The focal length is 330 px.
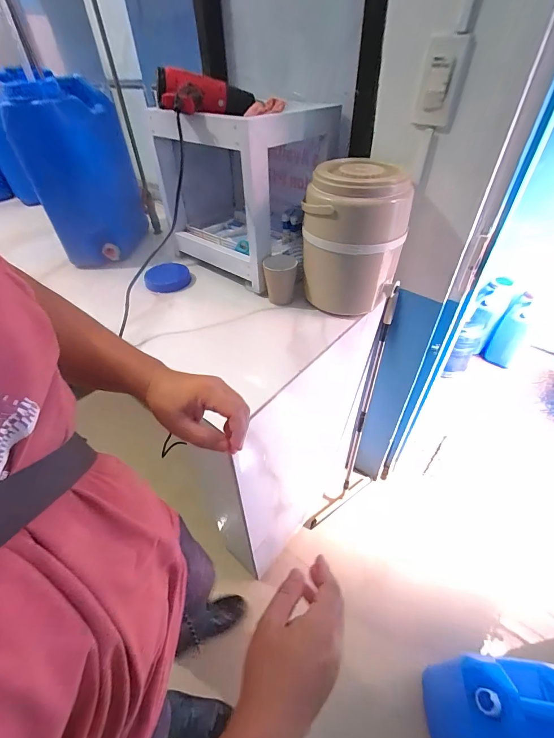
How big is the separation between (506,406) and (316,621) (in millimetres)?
2119

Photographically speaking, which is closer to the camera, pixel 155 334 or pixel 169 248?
pixel 155 334

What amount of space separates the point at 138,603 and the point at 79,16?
6.569 feet

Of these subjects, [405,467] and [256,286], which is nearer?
[256,286]

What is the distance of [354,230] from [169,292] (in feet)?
1.597

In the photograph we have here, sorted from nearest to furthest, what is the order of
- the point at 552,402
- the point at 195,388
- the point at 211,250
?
the point at 195,388, the point at 211,250, the point at 552,402

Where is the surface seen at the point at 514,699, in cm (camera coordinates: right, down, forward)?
(47.0, 65.4, 65.0)

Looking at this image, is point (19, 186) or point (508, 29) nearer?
point (508, 29)

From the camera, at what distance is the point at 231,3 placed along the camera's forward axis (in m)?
0.895

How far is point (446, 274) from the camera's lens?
75.0cm

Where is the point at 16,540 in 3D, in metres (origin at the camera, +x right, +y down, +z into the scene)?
(-0.159, 0.105, 0.200)

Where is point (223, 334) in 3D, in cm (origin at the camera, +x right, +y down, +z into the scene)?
(-12.3, -7.9, 74.9)

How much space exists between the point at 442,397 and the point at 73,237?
1.882 metres

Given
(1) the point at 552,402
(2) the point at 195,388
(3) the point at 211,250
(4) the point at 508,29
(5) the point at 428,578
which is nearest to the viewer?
(2) the point at 195,388

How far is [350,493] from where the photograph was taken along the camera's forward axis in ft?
4.441

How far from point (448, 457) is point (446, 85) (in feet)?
5.200

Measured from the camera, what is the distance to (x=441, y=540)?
1.431 metres

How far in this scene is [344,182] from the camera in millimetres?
597

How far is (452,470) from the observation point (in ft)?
5.502

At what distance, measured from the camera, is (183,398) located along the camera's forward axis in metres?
0.376

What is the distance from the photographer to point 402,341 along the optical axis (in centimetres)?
91.2

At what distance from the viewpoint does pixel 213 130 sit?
65.2cm

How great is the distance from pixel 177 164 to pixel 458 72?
0.611m
